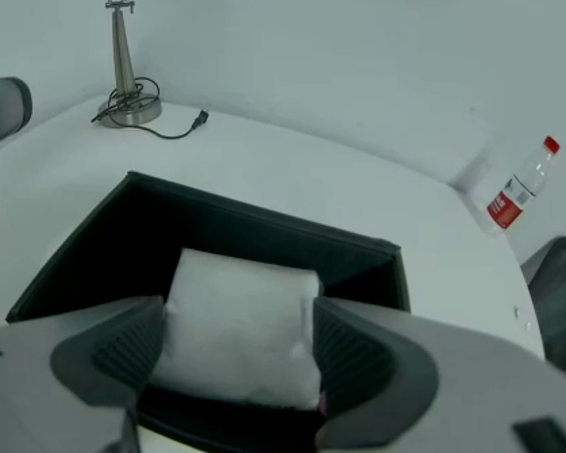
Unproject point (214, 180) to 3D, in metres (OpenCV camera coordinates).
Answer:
(-0.097, -0.065, 0.273)

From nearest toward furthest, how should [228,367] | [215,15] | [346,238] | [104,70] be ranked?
[228,367] → [346,238] → [215,15] → [104,70]

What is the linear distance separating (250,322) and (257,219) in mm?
62

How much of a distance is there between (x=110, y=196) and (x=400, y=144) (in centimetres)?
51.8

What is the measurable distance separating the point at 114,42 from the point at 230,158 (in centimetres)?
34.6

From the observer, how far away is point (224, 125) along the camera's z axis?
384 millimetres

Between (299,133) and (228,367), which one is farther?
(299,133)

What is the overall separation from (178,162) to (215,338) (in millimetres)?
280

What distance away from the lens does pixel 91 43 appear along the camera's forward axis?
0.278m

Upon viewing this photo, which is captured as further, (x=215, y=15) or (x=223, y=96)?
(x=223, y=96)

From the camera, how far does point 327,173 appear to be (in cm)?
34.7

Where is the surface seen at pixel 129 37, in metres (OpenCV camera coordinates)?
(-0.384, -0.511, 0.301)

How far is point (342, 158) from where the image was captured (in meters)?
0.391

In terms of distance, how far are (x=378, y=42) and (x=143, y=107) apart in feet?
1.632

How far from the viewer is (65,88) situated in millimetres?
281

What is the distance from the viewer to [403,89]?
33.9 centimetres

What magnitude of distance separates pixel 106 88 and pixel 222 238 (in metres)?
0.722

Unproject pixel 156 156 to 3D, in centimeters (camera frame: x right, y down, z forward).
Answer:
(-20.4, -11.3, 27.5)

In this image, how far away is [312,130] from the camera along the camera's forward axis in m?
0.441

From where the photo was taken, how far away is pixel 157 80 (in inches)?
15.44

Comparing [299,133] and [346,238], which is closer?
[346,238]

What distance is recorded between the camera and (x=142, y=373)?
0.064 meters

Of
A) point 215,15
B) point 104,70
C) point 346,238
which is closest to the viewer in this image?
point 346,238
